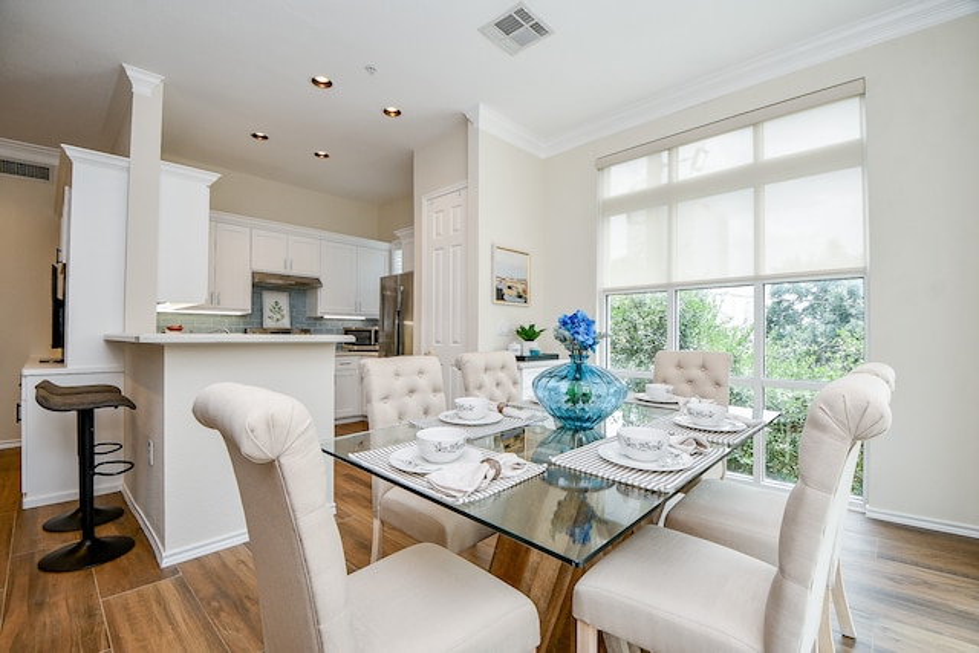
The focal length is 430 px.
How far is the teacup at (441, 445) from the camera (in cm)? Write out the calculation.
Edges: (416, 443), (466, 443)
Physical size: about 14.0 cm
Size in pixels = 466 - 416 = 50 px
Depth = focal length * physical size / size in pixels = 430 * 14.0 / 50 = 120.4 cm
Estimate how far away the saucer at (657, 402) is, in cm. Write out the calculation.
Edges: (635, 398), (679, 401)
Physical size: about 23.4 cm
Size in pixels = sqrt((679 - 635)^2 + (401 - 398)^2) = 44 px
Depth = focal length * physical size / size in pixels = 430 * 23.4 / 44 = 228.7 cm
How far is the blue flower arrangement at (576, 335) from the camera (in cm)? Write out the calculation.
Edges: (558, 317), (594, 353)
Physical size: about 20.3 cm
Size in pixels = sqrt((594 - 558)^2 + (353 - 317)^2) = 51 px
Depth = focal length * physical size / size in pixels = 430 * 20.3 / 51 = 171.2 cm
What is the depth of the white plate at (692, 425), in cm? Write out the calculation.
Edges: (673, 421), (748, 427)
Physical size: about 28.9 cm
Size in pixels = sqrt((748 - 673)^2 + (427 - 421)^2) = 75 px
Depth = focal length * physical size / size in pixels = 430 * 28.9 / 75 = 165.7 cm
